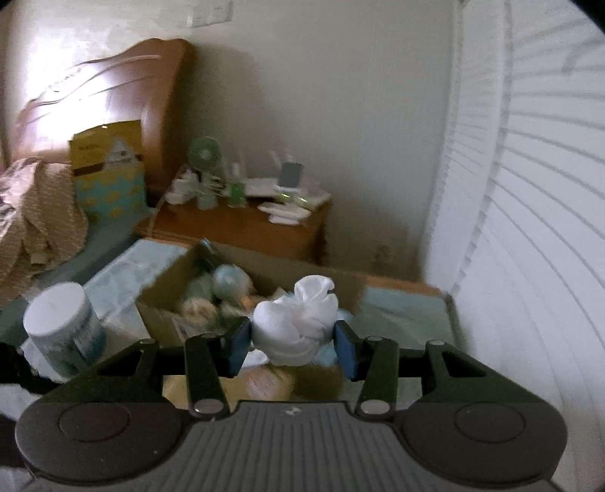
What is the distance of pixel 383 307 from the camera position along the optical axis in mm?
366

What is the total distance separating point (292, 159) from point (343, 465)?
92.8cm

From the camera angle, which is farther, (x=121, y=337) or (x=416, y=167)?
(x=416, y=167)

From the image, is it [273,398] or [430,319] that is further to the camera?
[430,319]

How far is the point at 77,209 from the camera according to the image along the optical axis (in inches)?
25.61

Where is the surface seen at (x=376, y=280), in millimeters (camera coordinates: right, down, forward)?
(124, 31, 425)

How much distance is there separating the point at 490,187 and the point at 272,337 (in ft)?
1.190

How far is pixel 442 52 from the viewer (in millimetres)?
575

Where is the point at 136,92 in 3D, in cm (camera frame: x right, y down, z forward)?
(-57.3, -60.2, 75.5)

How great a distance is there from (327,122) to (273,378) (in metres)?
0.803

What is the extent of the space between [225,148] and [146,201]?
0.334m

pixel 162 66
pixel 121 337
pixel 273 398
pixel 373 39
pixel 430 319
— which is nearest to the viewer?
pixel 273 398

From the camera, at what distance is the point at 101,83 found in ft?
2.588

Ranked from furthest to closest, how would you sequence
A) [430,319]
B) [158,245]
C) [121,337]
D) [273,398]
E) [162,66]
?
1. [162,66]
2. [158,245]
3. [430,319]
4. [121,337]
5. [273,398]

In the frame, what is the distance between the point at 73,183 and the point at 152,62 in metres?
0.498

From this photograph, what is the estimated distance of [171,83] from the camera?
70.8 cm

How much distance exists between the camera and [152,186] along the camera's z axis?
83.1 centimetres

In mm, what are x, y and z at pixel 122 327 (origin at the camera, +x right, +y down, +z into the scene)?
(-230, 89, 313)

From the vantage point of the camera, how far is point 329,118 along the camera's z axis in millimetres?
796

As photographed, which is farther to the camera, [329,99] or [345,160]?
[345,160]

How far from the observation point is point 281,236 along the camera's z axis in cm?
66.6

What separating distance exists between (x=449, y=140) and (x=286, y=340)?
2.565 feet

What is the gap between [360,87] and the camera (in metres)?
0.720
